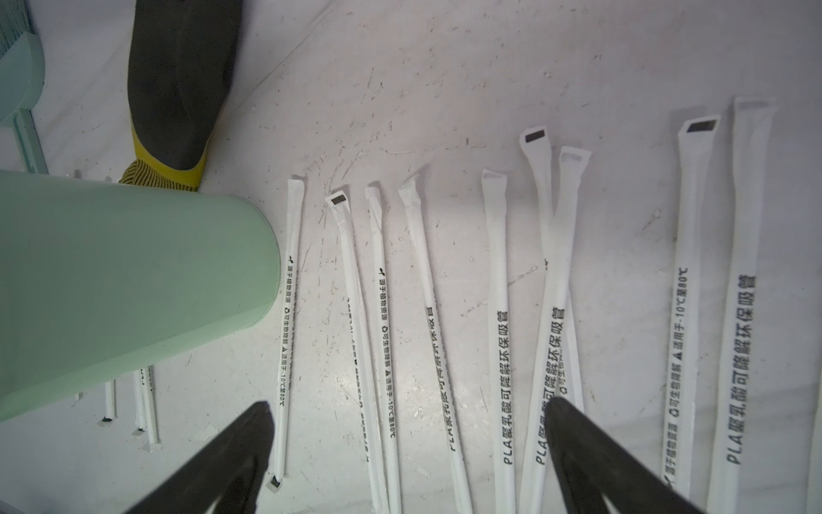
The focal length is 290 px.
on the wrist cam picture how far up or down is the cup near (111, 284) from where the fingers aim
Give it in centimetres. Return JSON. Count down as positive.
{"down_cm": -1.8}
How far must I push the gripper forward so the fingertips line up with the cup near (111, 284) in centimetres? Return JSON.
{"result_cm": 4.5}
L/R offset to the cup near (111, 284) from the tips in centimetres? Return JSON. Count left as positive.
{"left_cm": 13.2}
